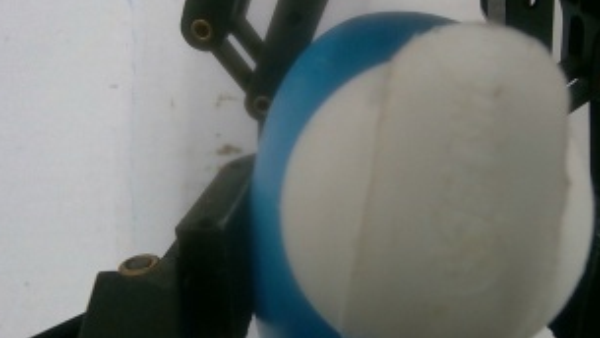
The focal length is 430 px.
Based on this photo, what's the distance between the cap at (429, 199) and the spot at (20, 144) in cm? Number only.
30.7
distance the spot at (211, 211) and the spot at (207, 56)
(in cm) Number only.
22.4
Could you estimate how far the cap at (429, 199) is from the camera in cm? Number only.
5.7
Work out how far the spot at (522, 185) is from the camera's viewpoint. (in cm) Number only.
5.5
Which has more distance from the camera: the spot at (207, 56) or the spot at (296, 313)?
spot at (207, 56)
Kindly provide the distance between the spot at (296, 313) and the spot at (518, 8). (in cm) Number only.
7.9
